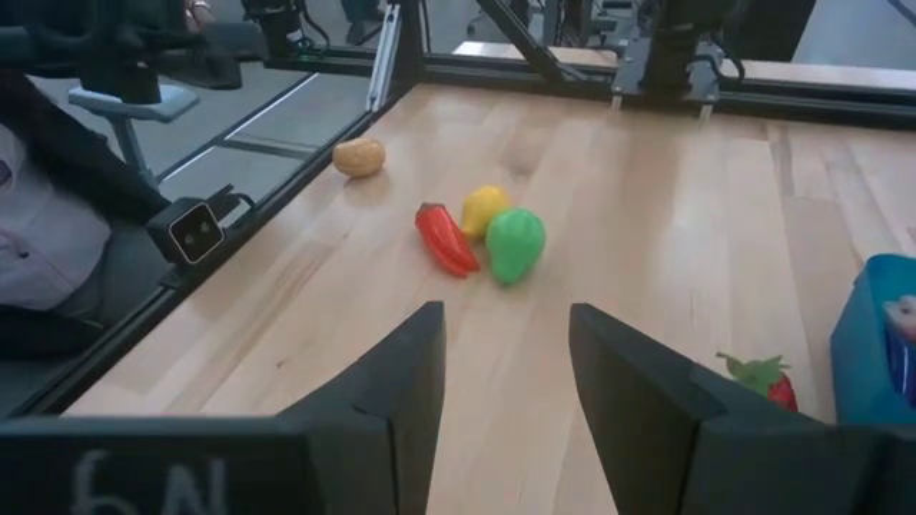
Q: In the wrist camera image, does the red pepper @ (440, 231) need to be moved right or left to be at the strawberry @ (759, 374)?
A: right
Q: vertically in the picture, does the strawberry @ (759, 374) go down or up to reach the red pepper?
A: up
